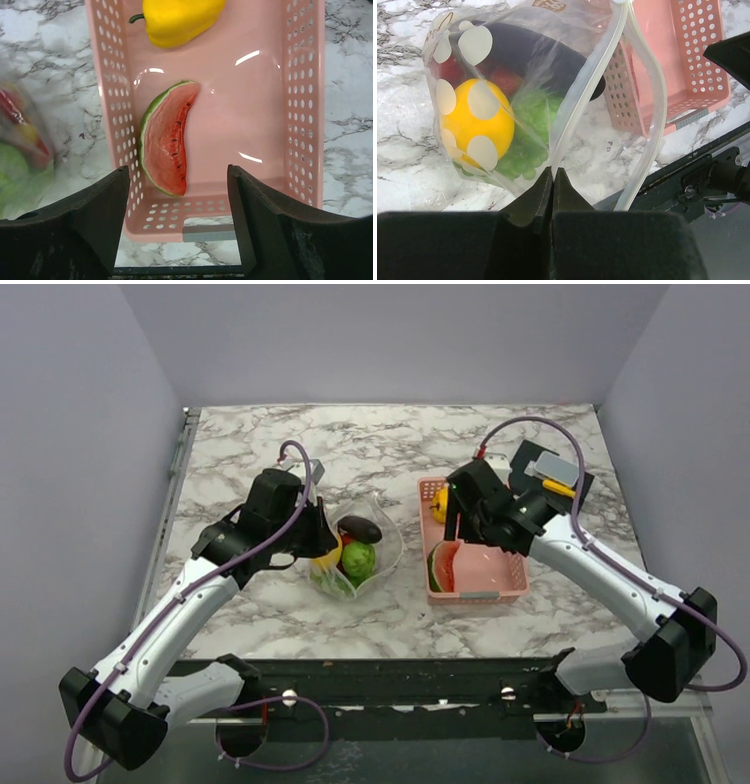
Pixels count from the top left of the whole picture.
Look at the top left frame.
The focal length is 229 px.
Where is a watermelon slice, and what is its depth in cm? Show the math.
Location: (166, 146)
Edge pixels: (159, 189), (173, 85)
Size in the image = √((173 - 159)² + (189 - 85)²) = 105 px
Real size ≈ 12.9 cm
Distance = focal length · real size / size in the image = 229 · 12.9 / 105 = 28.1 cm
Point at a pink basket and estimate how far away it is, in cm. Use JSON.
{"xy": [303, 87], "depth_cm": 23.5}
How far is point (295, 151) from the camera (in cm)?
26.6
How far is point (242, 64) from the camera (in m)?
0.283
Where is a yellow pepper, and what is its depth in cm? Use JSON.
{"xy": [177, 17], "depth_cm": 21.7}
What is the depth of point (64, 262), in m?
0.070
